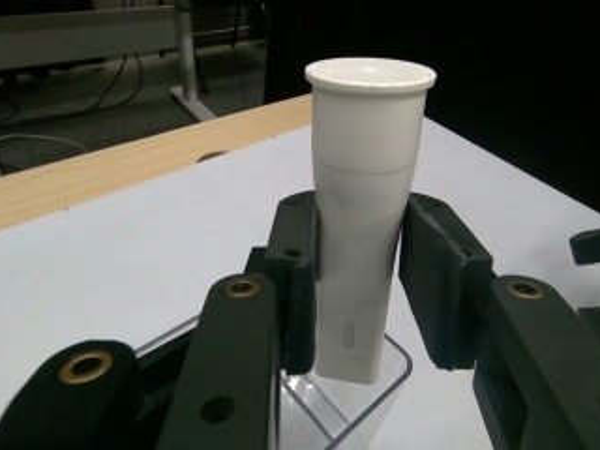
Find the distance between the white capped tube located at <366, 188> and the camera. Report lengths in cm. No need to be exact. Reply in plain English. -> The range from the camera to the white capped tube located at <366, 188> is 9 centimeters.
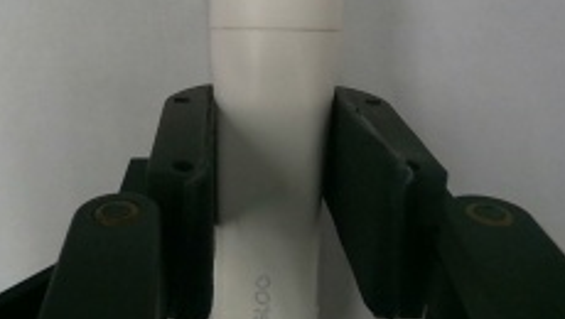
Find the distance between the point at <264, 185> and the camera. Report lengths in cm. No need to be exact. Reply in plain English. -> The range from the camera to the point at <264, 185> is 10 centimeters.
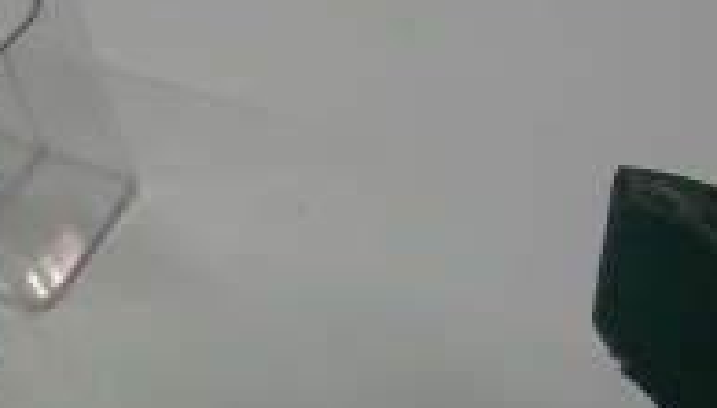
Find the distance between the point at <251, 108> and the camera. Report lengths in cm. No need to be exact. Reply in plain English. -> The range from the camera to the point at <251, 108> is 29 centimeters.
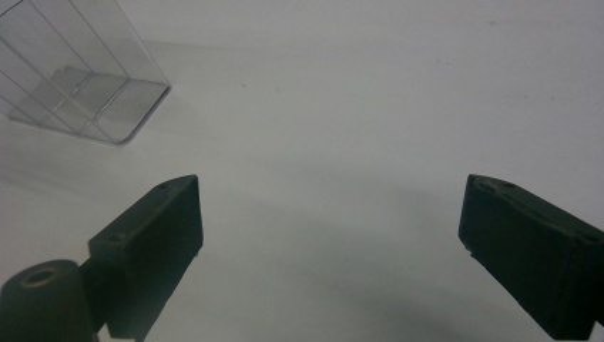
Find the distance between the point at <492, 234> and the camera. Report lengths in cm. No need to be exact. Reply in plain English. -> The range from the camera to the point at <492, 234> is 8 centimeters.
